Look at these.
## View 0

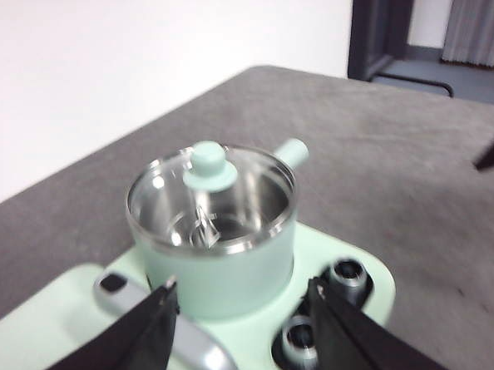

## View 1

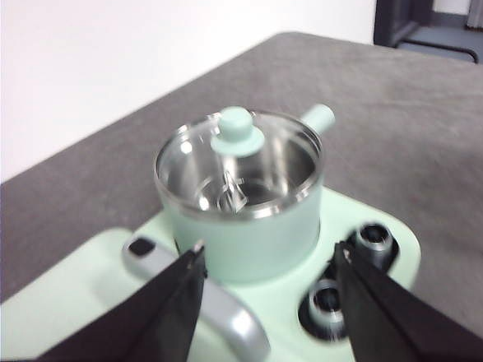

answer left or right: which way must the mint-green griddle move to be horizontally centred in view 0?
right
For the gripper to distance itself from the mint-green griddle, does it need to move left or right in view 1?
right
